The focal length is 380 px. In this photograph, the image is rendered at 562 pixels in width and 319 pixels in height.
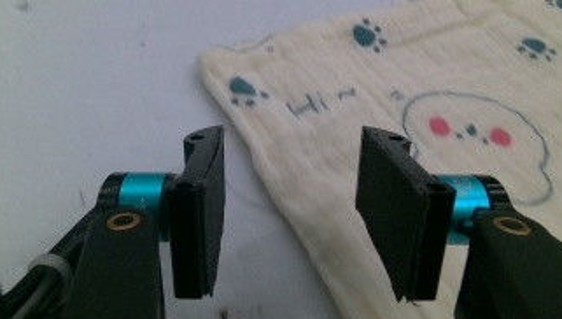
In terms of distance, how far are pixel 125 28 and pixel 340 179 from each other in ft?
0.361

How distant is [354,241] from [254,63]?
0.263 feet

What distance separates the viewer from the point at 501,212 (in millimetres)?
75

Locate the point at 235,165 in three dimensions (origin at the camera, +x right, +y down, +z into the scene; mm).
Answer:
(-16, 2, 129)

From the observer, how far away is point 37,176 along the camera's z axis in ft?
0.383

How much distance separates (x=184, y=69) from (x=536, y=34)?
0.172m

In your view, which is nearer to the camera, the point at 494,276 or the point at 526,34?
the point at 494,276

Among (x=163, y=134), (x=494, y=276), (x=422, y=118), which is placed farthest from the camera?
(x=422, y=118)

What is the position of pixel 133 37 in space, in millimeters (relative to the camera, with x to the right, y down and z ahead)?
(-62, -51, 153)

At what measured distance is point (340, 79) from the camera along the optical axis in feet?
0.516

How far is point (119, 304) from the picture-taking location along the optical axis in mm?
49

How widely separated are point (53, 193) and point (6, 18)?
0.299 feet

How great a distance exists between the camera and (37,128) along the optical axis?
126 millimetres

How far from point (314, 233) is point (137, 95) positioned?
3.22 inches

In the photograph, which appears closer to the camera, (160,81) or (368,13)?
(160,81)

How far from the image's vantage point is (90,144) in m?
0.125

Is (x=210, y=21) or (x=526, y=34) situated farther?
(x=526, y=34)

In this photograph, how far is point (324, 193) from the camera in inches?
5.09

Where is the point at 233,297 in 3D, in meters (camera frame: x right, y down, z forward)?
(-0.014, 0.039, 0.108)

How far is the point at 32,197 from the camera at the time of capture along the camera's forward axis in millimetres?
113

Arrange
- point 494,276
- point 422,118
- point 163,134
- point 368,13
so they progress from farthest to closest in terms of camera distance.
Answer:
point 368,13 > point 422,118 > point 163,134 > point 494,276

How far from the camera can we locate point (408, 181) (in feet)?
0.256

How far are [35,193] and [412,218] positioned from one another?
4.29 inches
